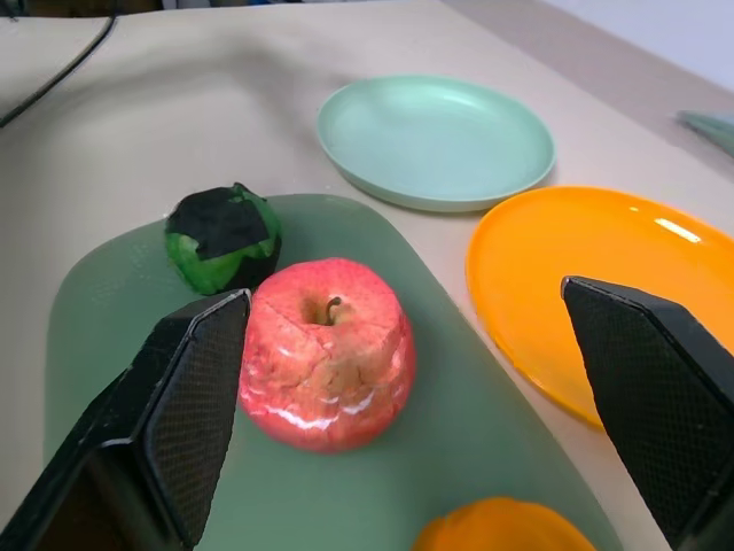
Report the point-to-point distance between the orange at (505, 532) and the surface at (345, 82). 43.2 centimeters
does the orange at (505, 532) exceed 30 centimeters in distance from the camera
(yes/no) no
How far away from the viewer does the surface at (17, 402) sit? 20.7 centimeters
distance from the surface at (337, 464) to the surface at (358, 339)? 6.8 centimeters
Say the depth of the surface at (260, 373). 17.0 centimeters
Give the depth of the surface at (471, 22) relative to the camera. 63.1 centimeters
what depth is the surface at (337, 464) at 19.8 centimeters
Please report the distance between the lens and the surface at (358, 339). 16.8 centimeters
